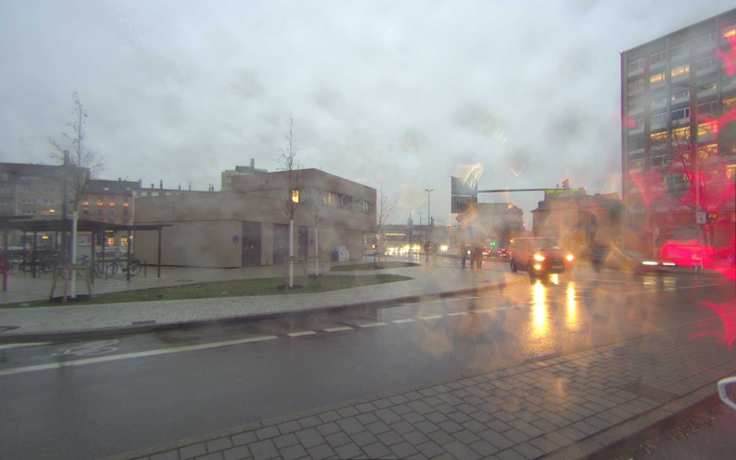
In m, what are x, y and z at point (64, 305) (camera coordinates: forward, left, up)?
(10.53, 8.54, -1.94)

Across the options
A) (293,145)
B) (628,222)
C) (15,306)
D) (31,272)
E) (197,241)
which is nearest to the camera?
(15,306)

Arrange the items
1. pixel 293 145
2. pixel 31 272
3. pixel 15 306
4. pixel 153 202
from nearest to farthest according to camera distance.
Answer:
1. pixel 15 306
2. pixel 293 145
3. pixel 31 272
4. pixel 153 202

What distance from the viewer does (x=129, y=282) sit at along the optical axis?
15.1m

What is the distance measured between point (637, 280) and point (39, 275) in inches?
1199

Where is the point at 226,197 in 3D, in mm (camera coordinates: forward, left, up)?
(22995, 8803, 2035)

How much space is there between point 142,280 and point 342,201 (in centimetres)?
2132

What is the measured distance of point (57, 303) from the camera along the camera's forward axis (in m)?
9.64

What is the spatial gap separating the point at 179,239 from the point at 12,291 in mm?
12202

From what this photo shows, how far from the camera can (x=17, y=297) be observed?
11.6m

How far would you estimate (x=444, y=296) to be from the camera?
1046cm

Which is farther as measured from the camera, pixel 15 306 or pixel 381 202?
pixel 381 202

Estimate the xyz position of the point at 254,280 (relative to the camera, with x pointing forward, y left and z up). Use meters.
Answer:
(17.56, 5.39, -2.11)

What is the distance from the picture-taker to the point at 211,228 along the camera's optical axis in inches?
919

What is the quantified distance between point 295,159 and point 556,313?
14.1 meters

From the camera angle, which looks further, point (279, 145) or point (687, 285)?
point (687, 285)

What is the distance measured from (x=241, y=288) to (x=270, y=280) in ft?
14.3

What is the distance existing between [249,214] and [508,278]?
16610 mm

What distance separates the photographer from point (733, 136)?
10138 millimetres

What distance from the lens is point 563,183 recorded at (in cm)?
2835

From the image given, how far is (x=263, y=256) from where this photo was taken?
2580 cm

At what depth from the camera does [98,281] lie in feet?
51.4

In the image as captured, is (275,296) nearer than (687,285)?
Yes
